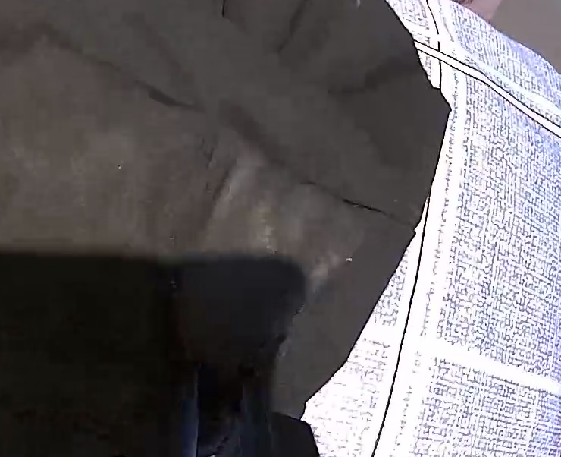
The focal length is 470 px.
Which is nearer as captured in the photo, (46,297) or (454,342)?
(46,297)

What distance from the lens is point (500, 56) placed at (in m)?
0.275

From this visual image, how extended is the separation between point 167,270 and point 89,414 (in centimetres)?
4.6

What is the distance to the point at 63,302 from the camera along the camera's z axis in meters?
0.112

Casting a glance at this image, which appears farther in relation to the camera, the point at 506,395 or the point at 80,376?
the point at 506,395

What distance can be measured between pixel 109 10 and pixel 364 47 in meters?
0.111

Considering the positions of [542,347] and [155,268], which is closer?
[155,268]

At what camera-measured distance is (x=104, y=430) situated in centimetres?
11.4

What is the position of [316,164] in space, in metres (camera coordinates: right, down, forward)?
(0.011, -0.020, 0.143)

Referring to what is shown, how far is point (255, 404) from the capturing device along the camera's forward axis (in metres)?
0.098

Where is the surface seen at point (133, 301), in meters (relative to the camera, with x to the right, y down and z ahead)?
(-0.038, 0.019, 0.117)

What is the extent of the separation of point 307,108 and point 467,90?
152 mm

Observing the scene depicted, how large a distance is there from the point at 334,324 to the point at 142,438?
0.261 ft

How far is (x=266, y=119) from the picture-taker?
141mm

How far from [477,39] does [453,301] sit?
17.5 cm

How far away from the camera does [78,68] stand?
0.118 meters

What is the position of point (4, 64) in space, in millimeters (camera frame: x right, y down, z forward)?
(-75, -48, 109)

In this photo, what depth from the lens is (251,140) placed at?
135mm

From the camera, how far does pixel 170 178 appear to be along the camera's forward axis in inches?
4.69

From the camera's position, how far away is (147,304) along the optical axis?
0.386ft

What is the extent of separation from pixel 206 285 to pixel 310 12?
5.44 inches
